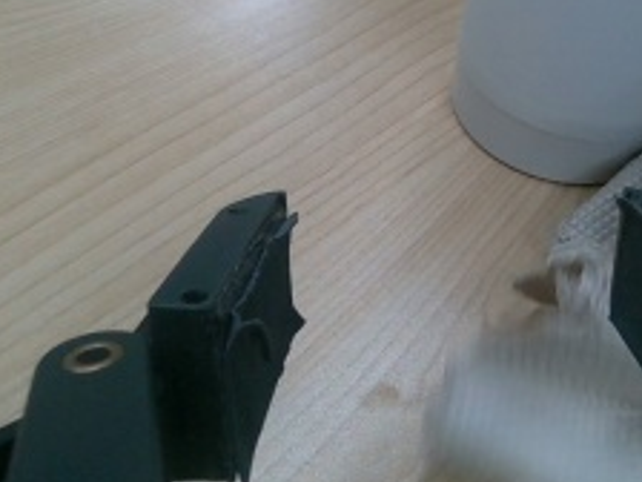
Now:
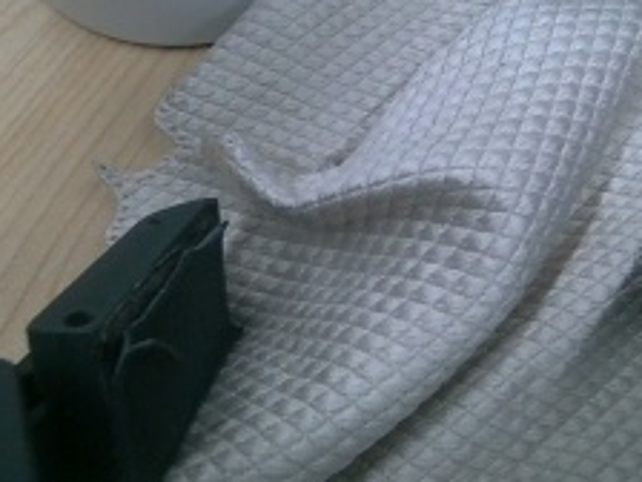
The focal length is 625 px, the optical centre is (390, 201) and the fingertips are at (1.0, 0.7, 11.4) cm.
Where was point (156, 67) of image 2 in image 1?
[535, 190]
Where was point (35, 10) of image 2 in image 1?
[461, 139]
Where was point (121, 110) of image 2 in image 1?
[516, 211]
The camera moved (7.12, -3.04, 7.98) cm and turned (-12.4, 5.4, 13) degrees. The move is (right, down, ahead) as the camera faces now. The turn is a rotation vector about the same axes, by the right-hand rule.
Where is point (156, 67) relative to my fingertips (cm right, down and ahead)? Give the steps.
In image 1: (535, 190)
Lens distortion: small
Corrected for the turn = (535, 190) rotated by (12.4, -5.4, -13) degrees = (456, 28)
Parallax in x = 456 − 156 = 300 px
Pixels from centre = 456 − 390 = 66 px
Depth = (focal length × move right − pixels from centre × move ahead) ÷ parallax = (625 × 7.12 − 66 × 7.98) ÷ 300 = (4450 − 526.68) ÷ 300 = 3923.32 ÷ 300 = 13.1 cm
Right of the camera = (x − centre x) × depth ÷ focal length = (156 − 390) × 13.1 ÷ 625 = -4.9 cm
Down from the camera = (y − centre y) × depth ÷ focal length = (67 − 201) × 13.1 ÷ 625 = -2.8 cm
Offset = (right, down, depth) − fingertips = (-4.9, -2.8, 13.1) − (1.0, 0.7, 11.4) = (-5.9, -3.5, 1.7) cm
If I closed now, would that point be between the fingertips? no
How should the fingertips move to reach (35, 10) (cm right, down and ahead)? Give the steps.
In image 1: (461, 139)
Lens distortion: small
Corrected for the turn = (461, 139) rotated by (12.4, -5.4, -13) degrees = (372, -10)
Parallax in x = 372 − 35 = 337 px
Pixels from centre = 372 − 390 = -18 px
Depth = (focal length × move right − pixels from centre × move ahead) ÷ parallax = (625 × 7.12 − (-18) × 7.98) ÷ 337 = (4450 − (-143.64)) ÷ 337 = 4593.64 ÷ 337 = 13.6 cm
Right of the camera = (x − centre x) × depth ÷ focal length = (35 − 390) × 13.6 ÷ 625 = -7.7 cm
Down from the camera = (y − centre y) × depth ÷ focal length = (10 − 201) × 13.6 ÷ 625 = -4.2 cm
Offset = (right, down, depth) − fingertips = (-7.7, -4.2, 13.6) − (1.0, 0.7, 11.4) = (-8.7, -4.9, 2.2) cm
If I closed now, would that point be between the fingertips? no
